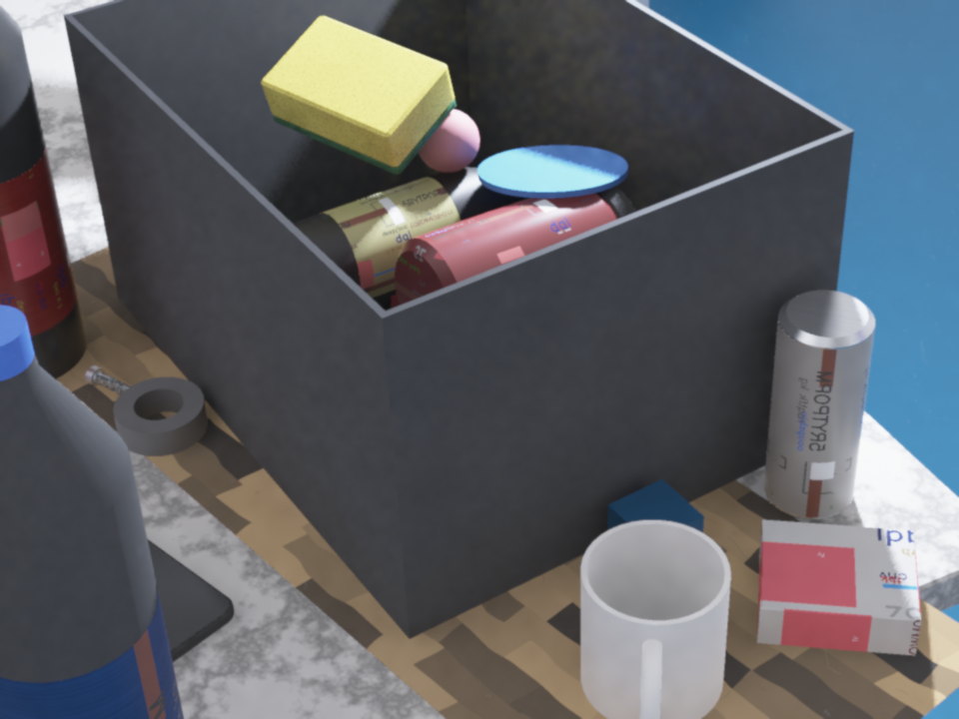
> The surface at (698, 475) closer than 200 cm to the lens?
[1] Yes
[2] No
1
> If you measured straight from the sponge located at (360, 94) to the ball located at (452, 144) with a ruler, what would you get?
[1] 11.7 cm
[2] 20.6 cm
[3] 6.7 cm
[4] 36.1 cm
3
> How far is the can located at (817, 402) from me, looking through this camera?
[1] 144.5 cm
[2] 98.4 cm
2
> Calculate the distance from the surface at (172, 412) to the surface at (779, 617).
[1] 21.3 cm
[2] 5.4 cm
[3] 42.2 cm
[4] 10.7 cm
3
